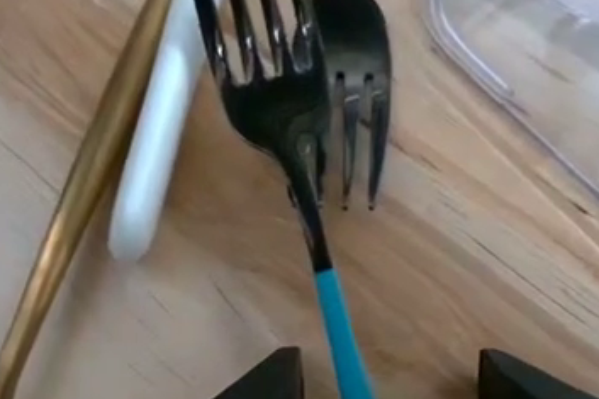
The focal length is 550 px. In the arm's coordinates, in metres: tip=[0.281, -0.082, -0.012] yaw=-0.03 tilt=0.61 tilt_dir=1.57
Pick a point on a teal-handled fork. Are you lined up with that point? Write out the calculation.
Teal-handled fork: at (275, 99)
Going straight down, the gripper lands at: (397, 369)
Offset right in the picture ≈ -0.023 m
Offset up in the picture ≈ 0.046 m
Picture right, in the arm's axes = (cos(yaw), sin(yaw)) = (cos(-0.03), sin(-0.03)) = (1.000, -0.030)
Picture up, in the arm's axes = (-sin(yaw), cos(yaw)) = (0.030, 1.000)
Move = offset right * picture right + offset up * picture up = -0.023 * (1.000, -0.030) + 0.046 * (0.030, 1.000) = (-0.022, 0.047) m
Goal = tip + move = (0.281, -0.082) + (-0.022, 0.047) = (0.259, -0.035) m
Distance to move = sqrt((-0.022)^2 + 0.047^2) = 0.052 m
Lined up (within 0.02 m)? 0.052 >= 0.02, so no
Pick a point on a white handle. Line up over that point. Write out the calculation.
White handle: at (155, 141)
Going straight down, the gripper lands at: (397, 369)
Offset right in the picture ≈ -0.048 m
Offset up in the picture ≈ 0.043 m
Picture right, in the arm's axes = (cos(yaw), sin(yaw)) = (cos(-0.03), sin(-0.03)) = (1.000, -0.030)
Picture up, in the arm's axes = (-sin(yaw), cos(yaw)) = (0.030, 1.000)
Move = offset right * picture right + offset up * picture up = -0.048 * (1.000, -0.030) + 0.043 * (0.030, 1.000) = (-0.047, 0.044) m
Goal = tip + move = (0.281, -0.082) + (-0.047, 0.044) = (0.234, -0.038) m
Distance to move = sqrt((-0.047)^2 + 0.044^2) = 0.064 m
Already lined up (within 0.02 m)? 0.064 >= 0.02, so no
